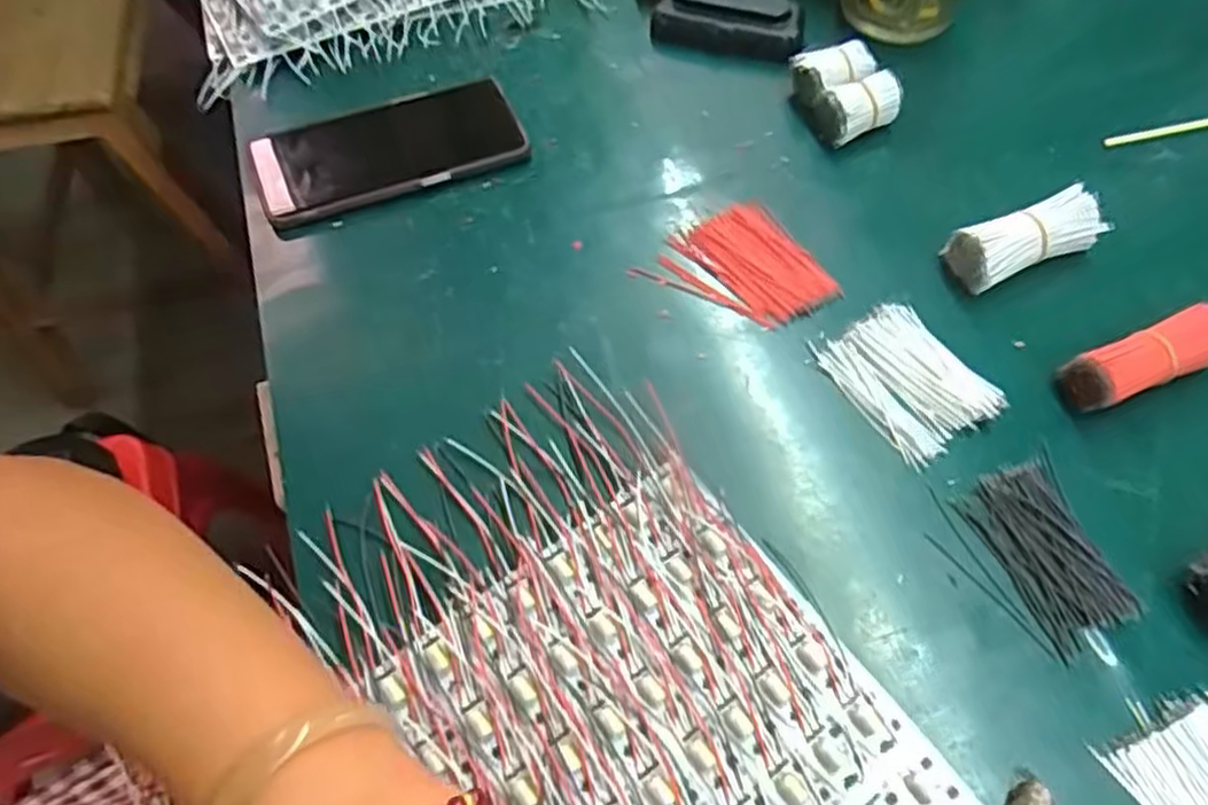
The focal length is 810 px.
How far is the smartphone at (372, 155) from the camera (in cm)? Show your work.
Edges: (258, 193), (516, 116)
True span parallel to the image plane ~ 17.3 cm
Span in the image = sqrt((516 - 258)**2 + (193 - 116)**2) = 269 px
Distance = focal length * true span / span in the image = 810 * 17.3 / 269 = 52.1 cm
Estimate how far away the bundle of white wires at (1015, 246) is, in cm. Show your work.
Edges: (946, 271), (1100, 208)
True span parallel to the image plane ~ 10.0 cm
Span in the image = sqrt((1100 - 946)**2 + (271 - 208)**2) = 166 px
Distance = focal length * true span / span in the image = 810 * 10.0 / 166 = 48.8 cm
